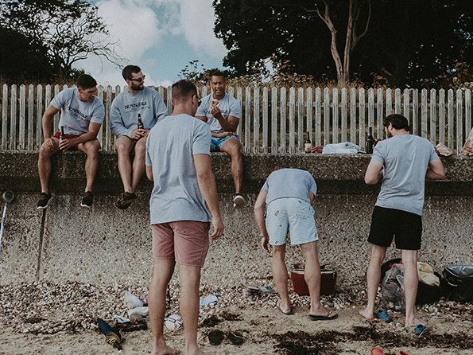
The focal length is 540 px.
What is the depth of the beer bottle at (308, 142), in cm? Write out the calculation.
Opposite edges: (308, 131), (308, 153)
Physical span ≈ 30.3 cm
Span in the image = 153 - 131 = 22 px
Distance = focal length * physical span / span in the image = 540 * 30.3 / 22 = 743.7 cm
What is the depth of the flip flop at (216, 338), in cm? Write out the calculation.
Opposite edges: (207, 336), (225, 336)
Physical span ≈ 13.9 cm
Span in the image = 225 - 207 = 18 px
Distance = focal length * physical span / span in the image = 540 * 13.9 / 18 = 417.0 cm
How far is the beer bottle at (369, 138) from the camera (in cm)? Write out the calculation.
Opposite edges: (370, 126), (370, 154)
Physical span ≈ 34.3 cm
Span in the image = 154 - 126 = 28 px
Distance = focal length * physical span / span in the image = 540 * 34.3 / 28 = 661.5 cm
